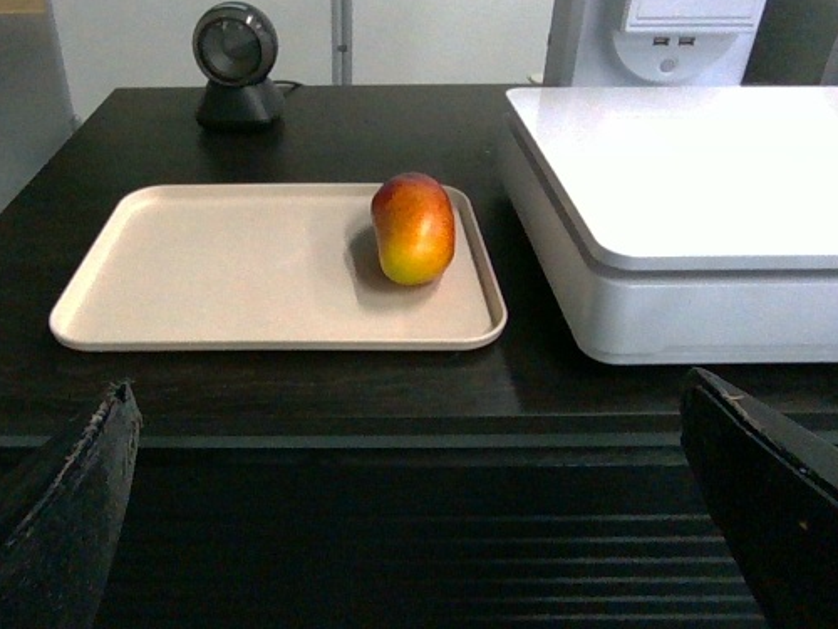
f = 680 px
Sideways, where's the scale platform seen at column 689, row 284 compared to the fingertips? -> right 180 mm
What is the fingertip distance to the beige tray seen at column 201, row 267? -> around 425 mm
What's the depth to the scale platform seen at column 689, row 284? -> around 363 mm
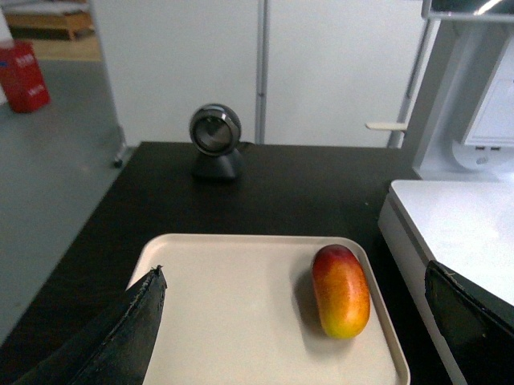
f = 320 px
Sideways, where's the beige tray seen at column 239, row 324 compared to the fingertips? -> left 34 mm
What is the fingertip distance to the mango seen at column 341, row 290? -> around 253 mm
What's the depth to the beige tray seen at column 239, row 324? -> around 356 mm
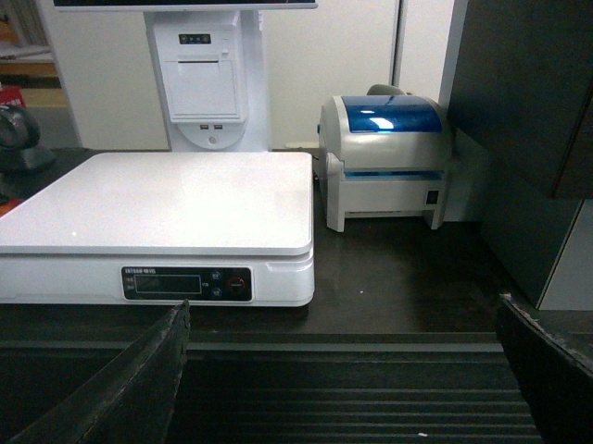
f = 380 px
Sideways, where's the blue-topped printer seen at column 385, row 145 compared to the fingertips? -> right 88 mm
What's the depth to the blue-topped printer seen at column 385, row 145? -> around 490 mm
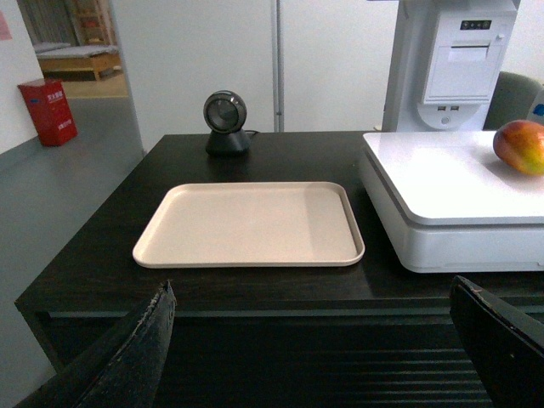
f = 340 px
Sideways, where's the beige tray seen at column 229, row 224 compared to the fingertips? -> left 79 mm
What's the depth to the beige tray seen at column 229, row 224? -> around 509 mm
